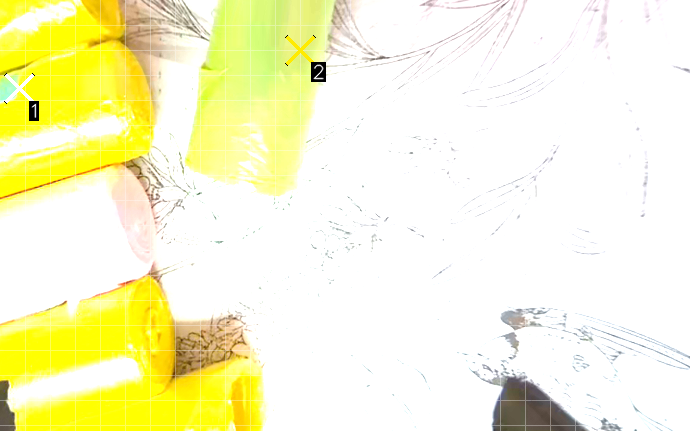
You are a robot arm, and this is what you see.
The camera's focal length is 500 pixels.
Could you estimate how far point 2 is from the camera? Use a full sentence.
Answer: Point 2 has a depth from the camera of 7.8in.
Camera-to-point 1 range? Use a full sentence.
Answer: Along the camera's viewing axis, point 1 is 7.4in out.
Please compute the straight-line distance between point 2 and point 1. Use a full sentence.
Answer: The estimated distance from point 1 to point 2 is 4.7in.
